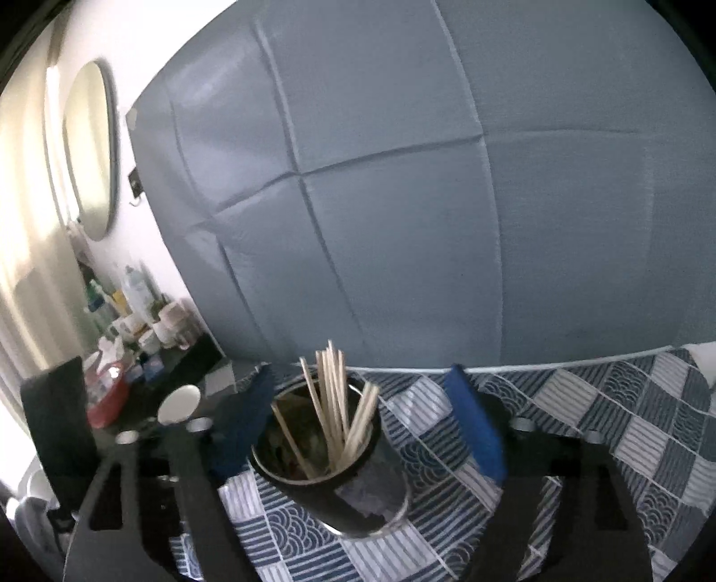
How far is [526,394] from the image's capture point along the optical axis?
0.307 m

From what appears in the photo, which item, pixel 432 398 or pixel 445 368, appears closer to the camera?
pixel 432 398

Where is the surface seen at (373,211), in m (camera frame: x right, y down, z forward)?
(0.018, -0.096, 0.295)

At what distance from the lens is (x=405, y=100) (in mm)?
218

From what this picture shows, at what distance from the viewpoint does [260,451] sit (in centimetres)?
18.0

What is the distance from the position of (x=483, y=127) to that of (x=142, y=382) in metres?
0.732

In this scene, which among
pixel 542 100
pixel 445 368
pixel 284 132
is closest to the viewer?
pixel 542 100

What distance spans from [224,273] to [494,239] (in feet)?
1.384

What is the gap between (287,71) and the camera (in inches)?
9.10

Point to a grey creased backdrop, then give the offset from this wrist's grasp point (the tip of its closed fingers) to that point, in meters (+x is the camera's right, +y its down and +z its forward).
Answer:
(403, 202), offset (0.048, -0.138, 0.148)

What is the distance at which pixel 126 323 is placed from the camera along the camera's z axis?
0.606 meters

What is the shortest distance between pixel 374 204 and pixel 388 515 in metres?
0.322

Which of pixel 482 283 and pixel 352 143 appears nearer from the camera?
pixel 352 143

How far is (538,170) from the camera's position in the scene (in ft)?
0.681

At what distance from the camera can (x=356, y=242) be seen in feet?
1.062

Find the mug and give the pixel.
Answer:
(179, 403)

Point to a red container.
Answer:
(108, 394)

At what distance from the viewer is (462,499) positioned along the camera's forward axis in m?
0.221

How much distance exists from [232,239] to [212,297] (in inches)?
6.58

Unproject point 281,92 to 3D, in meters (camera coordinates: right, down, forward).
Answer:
(-0.088, -0.240, 0.248)
